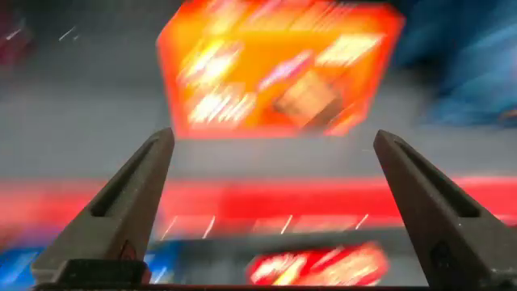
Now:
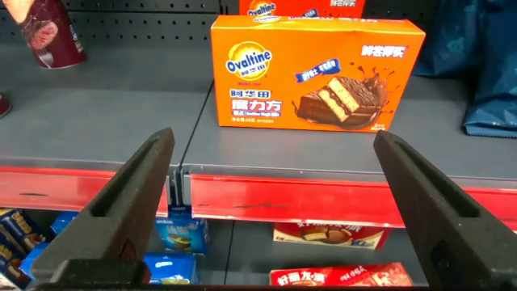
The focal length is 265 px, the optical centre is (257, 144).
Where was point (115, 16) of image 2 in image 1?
out of view
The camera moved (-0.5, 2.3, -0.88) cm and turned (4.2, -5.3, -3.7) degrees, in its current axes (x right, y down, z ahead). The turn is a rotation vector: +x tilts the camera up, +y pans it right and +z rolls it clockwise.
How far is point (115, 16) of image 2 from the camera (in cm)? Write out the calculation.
Same point in image 1: out of view, so can't triangulate
Estimated depth ≈ 46.0 cm
